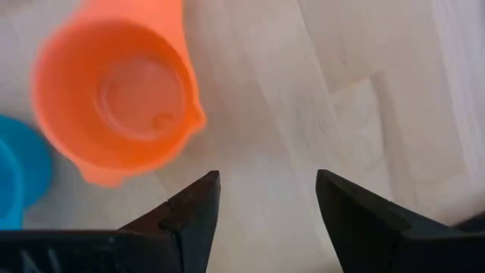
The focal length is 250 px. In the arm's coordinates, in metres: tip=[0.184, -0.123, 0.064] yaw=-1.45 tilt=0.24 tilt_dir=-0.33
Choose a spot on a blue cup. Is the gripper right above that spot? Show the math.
Blue cup: at (26, 156)
Where the gripper would land: (248, 150)
Gap right in the image ≈ -0.127 m
Gap up in the image ≈ 0.004 m
Image right, in the arm's axes = (cos(yaw), sin(yaw)) = (cos(-1.45), sin(-1.45)) = (0.121, -0.993)
Image up, in the arm's axes = (-sin(yaw), cos(yaw)) = (0.993, 0.121)
Move = gap right × image right + gap up × image up = -0.127 × (0.121, -0.993) + 0.004 × (0.993, 0.121) = (-0.011, 0.127) m
New position = tip + move = (0.184, -0.123) + (-0.011, 0.127) = (0.173, 0.004) m
Distance to move = √((-0.011)² + 0.127²) = 0.127 m
Lined up (within 0.02 m)? 0.127 ≥ 0.02, so no
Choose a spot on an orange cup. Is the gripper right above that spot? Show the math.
Orange cup: at (120, 114)
Where the gripper would land: (248, 150)
Gap right in the image ≈ -0.086 m
Gap up in the image ≈ 0.025 m
Image right, in the arm's axes = (cos(yaw), sin(yaw)) = (cos(-1.45), sin(-1.45)) = (0.121, -0.993)
Image up, in the arm's axes = (-sin(yaw), cos(yaw)) = (0.993, 0.121)
Move = gap right × image right + gap up × image up = -0.086 × (0.121, -0.993) + 0.025 × (0.993, 0.121) = (0.014, 0.088) m
New position = tip + move = (0.184, -0.123) + (0.014, 0.088) = (0.198, -0.035) m
Distance to move = √(0.014² + 0.088²) = 0.089 m
Lined up (within 0.02 m)? 0.089 ≥ 0.02, so no
